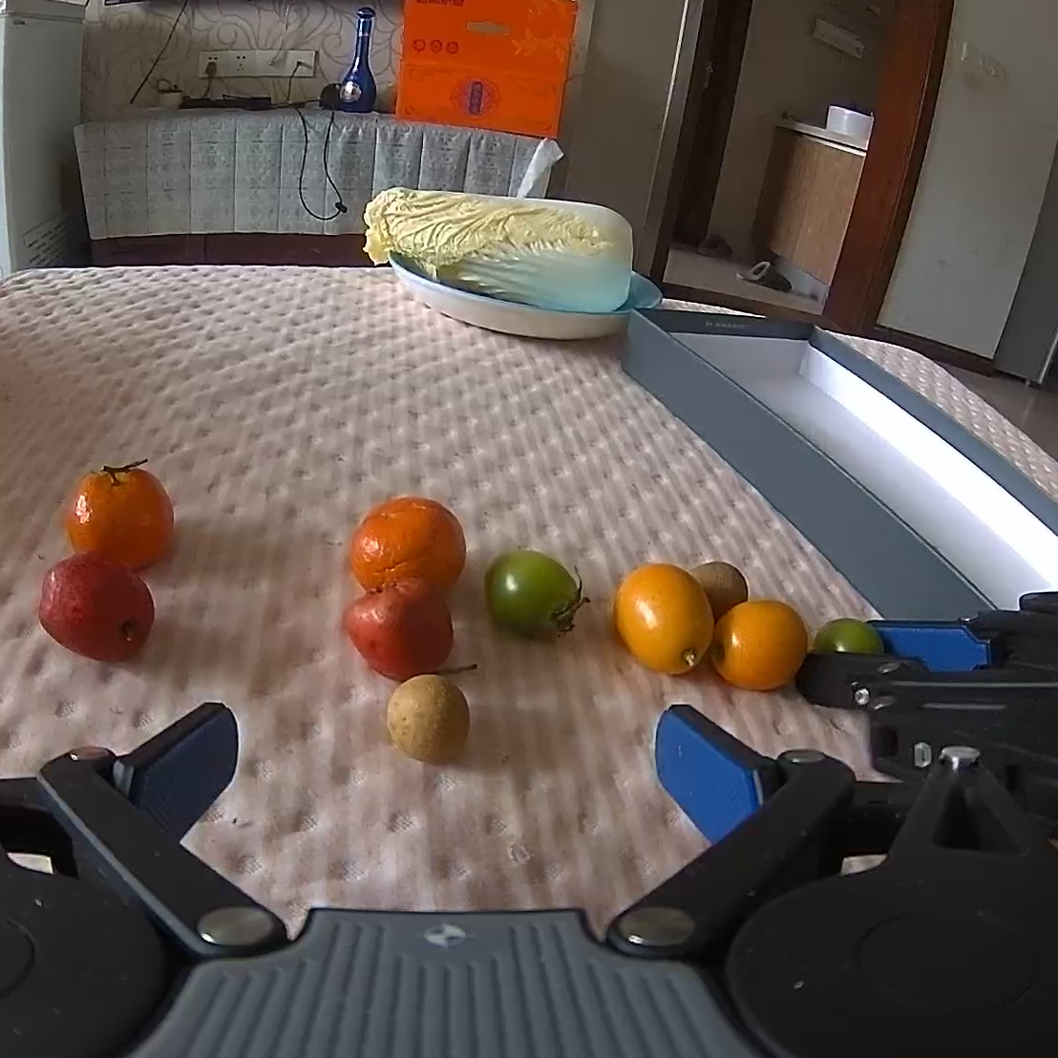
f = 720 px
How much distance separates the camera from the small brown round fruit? 18.7 cm
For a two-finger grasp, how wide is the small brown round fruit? 2.3 cm
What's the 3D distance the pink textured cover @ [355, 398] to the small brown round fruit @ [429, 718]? 22.3 cm
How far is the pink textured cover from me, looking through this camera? 36.8 cm
